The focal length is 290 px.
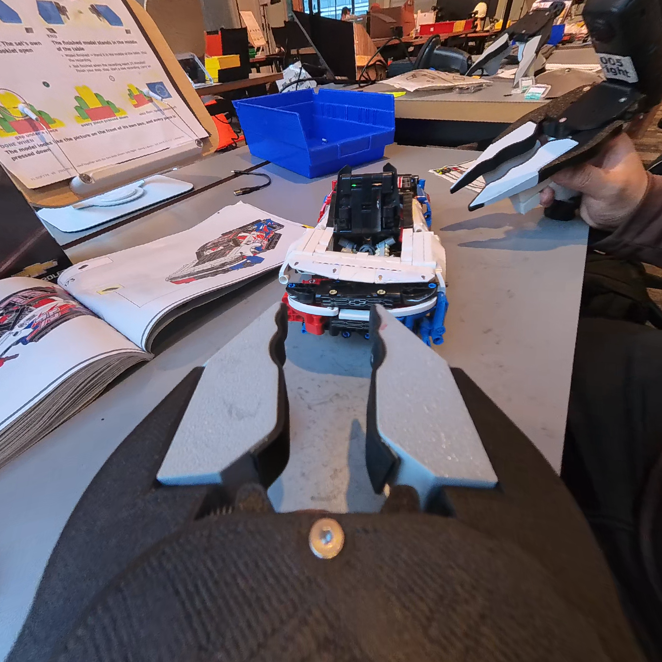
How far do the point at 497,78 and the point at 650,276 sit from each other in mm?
1016

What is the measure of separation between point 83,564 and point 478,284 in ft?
1.047

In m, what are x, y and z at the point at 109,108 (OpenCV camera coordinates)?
(-0.311, -0.311, 0.411)

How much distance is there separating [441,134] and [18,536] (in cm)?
84.6

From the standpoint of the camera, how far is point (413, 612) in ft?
0.137

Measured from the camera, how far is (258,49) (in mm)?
4796

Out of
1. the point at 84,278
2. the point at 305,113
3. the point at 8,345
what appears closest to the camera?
the point at 8,345

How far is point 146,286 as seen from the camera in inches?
11.35

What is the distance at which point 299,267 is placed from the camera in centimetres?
20.4

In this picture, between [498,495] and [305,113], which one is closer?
[498,495]

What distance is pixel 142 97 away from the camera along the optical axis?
447 mm

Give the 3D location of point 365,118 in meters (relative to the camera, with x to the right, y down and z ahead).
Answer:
(0.073, -0.446, 0.621)

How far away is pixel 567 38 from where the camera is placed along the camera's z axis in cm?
206.5

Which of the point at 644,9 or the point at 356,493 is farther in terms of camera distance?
the point at 644,9

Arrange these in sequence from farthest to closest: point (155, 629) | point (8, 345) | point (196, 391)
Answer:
point (8, 345) > point (196, 391) > point (155, 629)

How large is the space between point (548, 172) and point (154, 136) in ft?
1.730

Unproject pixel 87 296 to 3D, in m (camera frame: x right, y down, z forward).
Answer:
(-0.237, -0.033, 0.284)

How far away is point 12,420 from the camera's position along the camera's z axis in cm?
18.3

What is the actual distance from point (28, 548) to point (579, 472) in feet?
1.383

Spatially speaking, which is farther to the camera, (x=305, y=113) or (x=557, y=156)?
(x=305, y=113)

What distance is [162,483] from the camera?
6.1 centimetres

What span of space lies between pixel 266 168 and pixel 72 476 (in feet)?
1.998

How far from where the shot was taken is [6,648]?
12.6 centimetres
